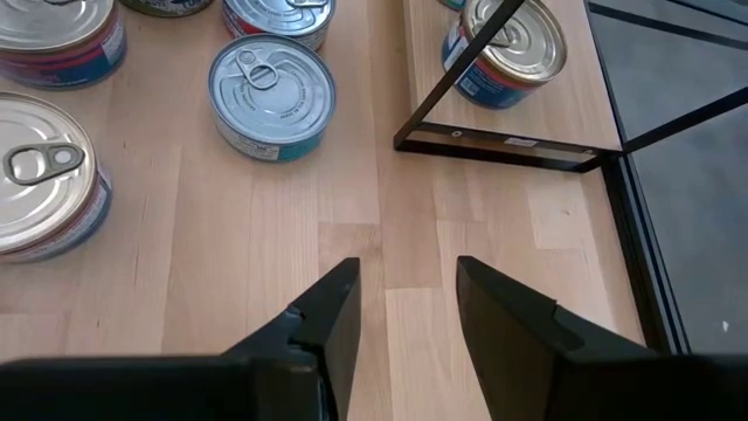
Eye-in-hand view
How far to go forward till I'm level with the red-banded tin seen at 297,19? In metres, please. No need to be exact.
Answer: 0.22
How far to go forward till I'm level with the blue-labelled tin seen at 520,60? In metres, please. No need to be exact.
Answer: 0.19
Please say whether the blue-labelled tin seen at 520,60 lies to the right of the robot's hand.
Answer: yes
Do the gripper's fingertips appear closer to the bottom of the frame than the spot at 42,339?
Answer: no
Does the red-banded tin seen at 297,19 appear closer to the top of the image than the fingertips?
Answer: yes
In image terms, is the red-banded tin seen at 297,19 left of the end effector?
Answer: yes
